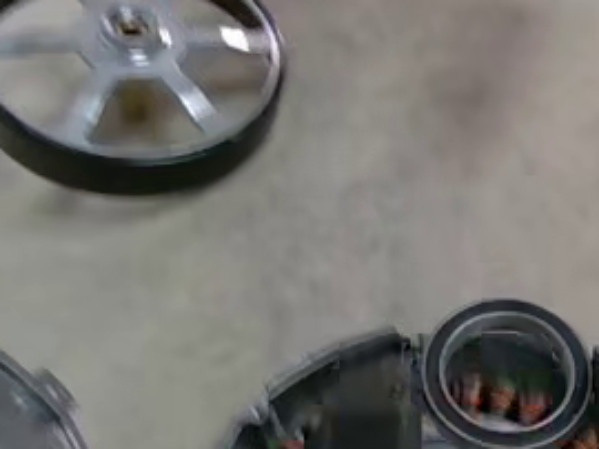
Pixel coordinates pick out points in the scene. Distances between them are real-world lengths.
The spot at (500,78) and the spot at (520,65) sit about 8 mm from each other.
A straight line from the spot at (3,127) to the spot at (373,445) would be 163 mm long.
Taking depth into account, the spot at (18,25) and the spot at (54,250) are 63 mm apart.
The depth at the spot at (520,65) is 239 mm.
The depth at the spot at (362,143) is 228 mm.
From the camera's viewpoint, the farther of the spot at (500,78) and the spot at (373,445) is the spot at (500,78).
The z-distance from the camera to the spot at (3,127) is 215 mm.
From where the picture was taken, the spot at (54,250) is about 213 mm away.
